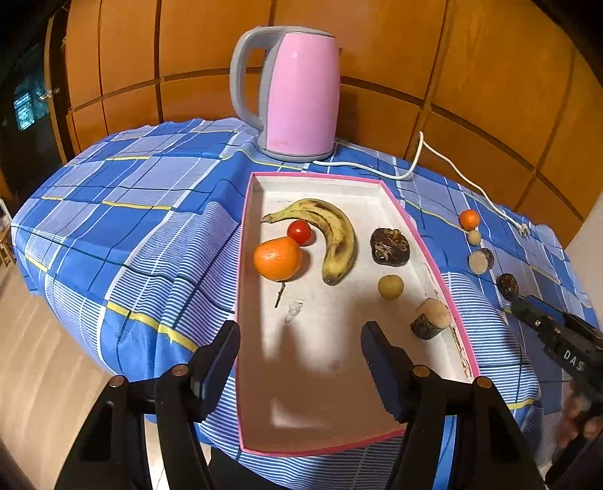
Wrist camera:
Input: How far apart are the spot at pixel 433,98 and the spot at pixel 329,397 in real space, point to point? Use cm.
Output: 58.6
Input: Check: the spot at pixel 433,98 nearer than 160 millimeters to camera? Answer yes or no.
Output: no
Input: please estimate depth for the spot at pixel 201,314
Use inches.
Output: 6.7
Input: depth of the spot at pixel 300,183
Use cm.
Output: 30.1
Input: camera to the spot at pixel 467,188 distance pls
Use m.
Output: 0.433
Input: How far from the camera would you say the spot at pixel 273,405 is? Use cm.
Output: 14.0
